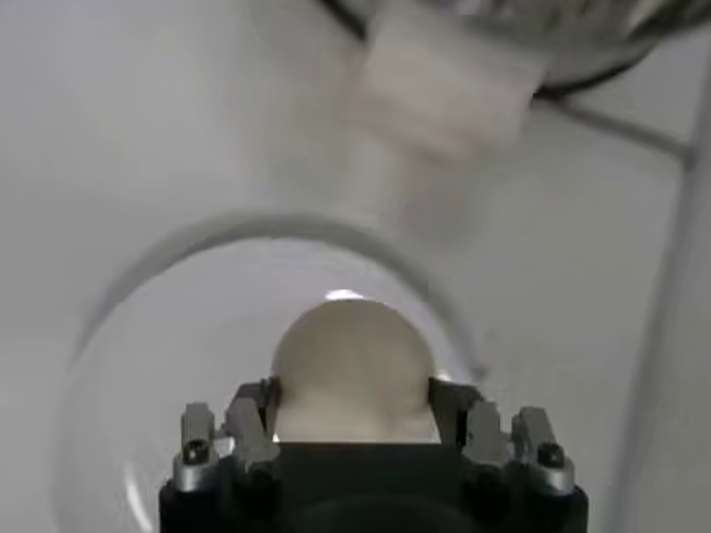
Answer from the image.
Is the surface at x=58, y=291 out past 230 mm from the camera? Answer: Yep.
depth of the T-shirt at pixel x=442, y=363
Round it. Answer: I'd need a view that shows the T-shirt, and this one doesn't.
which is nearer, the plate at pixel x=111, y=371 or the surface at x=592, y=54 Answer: The surface at x=592, y=54.
